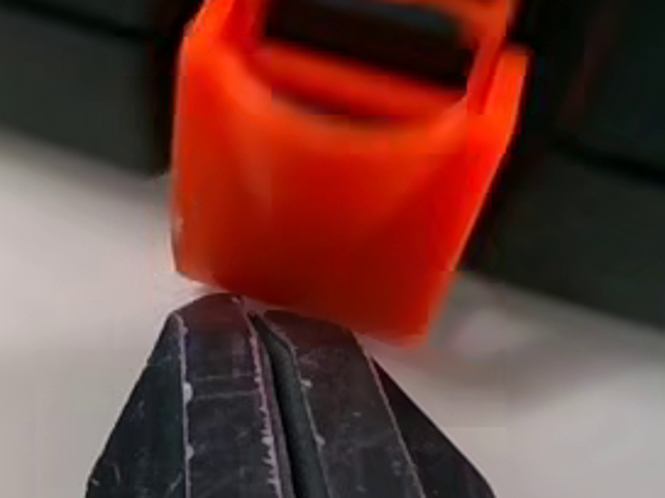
Give me the depth of the spot at pixel (463, 321). I need it in cm. Leave out the unit. 11.4
Camera distance of the spot at pixel (438, 479)? I need it in cm. Leave out the unit. 6.8
depth of the orange latch at (338, 167)
I need it in cm. Leave out the unit. 8.0
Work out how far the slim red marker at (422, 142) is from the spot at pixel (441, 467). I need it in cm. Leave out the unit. not visible
